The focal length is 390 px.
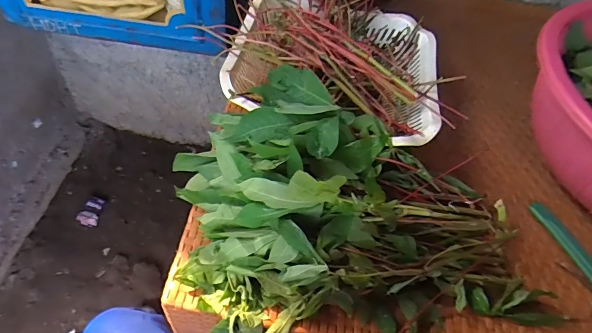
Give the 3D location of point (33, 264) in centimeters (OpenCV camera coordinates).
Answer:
(-75.0, 28.0, 104.8)

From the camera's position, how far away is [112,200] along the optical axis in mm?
1209

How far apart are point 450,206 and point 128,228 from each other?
3.377ft

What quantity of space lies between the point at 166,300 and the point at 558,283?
1.510 ft

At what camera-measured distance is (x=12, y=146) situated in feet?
3.40

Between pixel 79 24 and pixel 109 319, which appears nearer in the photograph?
pixel 109 319

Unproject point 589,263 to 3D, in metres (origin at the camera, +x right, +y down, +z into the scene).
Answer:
(0.352, 0.118, 0.500)

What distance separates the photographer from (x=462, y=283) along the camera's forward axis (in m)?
0.43

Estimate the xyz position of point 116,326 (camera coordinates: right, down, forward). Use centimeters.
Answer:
(-24.1, 21.4, 49.8)

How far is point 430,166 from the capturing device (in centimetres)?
60.9

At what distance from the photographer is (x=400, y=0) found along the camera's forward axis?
31.23 inches

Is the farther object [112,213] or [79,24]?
[112,213]

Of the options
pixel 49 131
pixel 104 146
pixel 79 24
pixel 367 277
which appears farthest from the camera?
pixel 104 146

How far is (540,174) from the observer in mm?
599

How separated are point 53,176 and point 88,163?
0.400ft

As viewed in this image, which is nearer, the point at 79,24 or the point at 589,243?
the point at 589,243

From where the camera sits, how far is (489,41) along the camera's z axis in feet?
2.56

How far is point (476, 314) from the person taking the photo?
43.9 cm

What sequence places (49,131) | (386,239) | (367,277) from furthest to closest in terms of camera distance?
(49,131) → (386,239) → (367,277)

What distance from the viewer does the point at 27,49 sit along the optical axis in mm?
1021

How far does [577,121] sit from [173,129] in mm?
1186

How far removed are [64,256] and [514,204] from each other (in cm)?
113.3

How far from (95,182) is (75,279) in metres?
0.34
